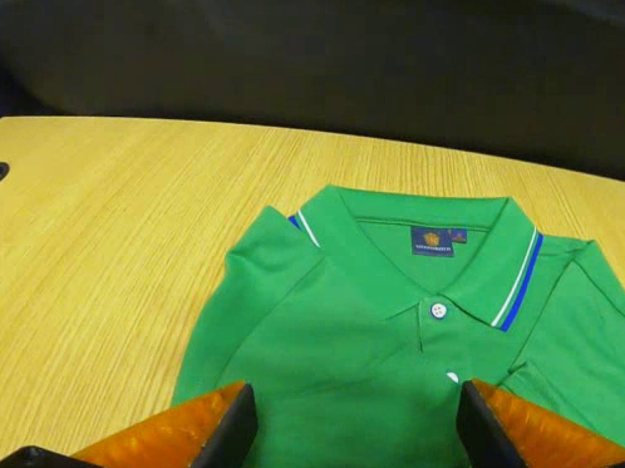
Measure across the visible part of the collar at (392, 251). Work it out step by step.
Real size: about 13.4 cm
Endpoints: (316, 243), (530, 266)
Size in the image = sqrt((530 - 316)^2 + (266 - 243)^2) = 215 px
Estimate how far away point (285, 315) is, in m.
0.189
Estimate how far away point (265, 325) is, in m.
0.183
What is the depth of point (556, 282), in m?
0.231
